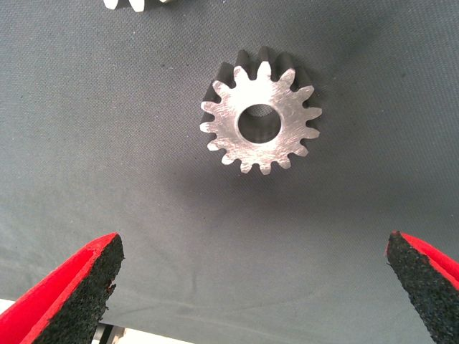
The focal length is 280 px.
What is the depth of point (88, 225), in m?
0.168
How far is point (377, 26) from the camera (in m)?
0.097
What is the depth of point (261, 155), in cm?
10.3
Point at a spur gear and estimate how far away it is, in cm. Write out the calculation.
Position in the image: (259, 140)
Edges: (222, 162), (295, 77)
Size in pixels = √((295 - 222)² + (162 - 77)²) = 112 px
Real size ≈ 4.0 cm
Depth = focal length · real size / size in pixels = 280 · 4.0 / 112 = 10.0 cm
